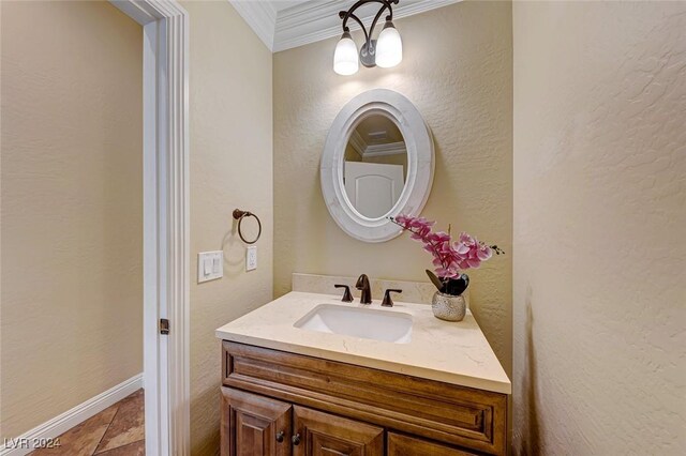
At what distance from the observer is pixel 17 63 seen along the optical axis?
1.26 m

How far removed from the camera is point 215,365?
3.75 feet

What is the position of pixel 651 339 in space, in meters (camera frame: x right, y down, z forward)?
(0.50, 0.18, 0.41)

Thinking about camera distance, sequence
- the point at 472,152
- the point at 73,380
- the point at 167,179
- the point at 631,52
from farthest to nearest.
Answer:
the point at 73,380 → the point at 472,152 → the point at 167,179 → the point at 631,52

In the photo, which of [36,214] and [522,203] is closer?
[522,203]

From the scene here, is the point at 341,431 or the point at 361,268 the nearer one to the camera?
the point at 341,431

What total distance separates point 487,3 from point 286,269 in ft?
5.35

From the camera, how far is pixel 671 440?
377 millimetres

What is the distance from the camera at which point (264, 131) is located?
1468mm

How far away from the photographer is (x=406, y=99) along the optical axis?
1258 mm

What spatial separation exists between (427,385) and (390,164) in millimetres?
968

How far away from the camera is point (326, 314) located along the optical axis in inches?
48.1

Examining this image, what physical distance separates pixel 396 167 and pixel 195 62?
0.97 meters

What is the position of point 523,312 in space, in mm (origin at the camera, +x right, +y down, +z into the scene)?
(696, 324, 991)

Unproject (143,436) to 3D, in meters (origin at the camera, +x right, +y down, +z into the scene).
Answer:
(-1.12, 1.17, 1.44)

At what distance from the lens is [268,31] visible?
1.47 metres

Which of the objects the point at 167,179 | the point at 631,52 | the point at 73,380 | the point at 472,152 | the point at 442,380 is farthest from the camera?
the point at 73,380

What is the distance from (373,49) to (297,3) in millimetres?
516

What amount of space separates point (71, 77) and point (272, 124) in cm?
117

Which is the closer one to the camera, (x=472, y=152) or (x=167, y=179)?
(x=167, y=179)

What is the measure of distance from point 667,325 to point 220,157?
1382mm

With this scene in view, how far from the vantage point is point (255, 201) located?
1392mm

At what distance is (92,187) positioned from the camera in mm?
1579
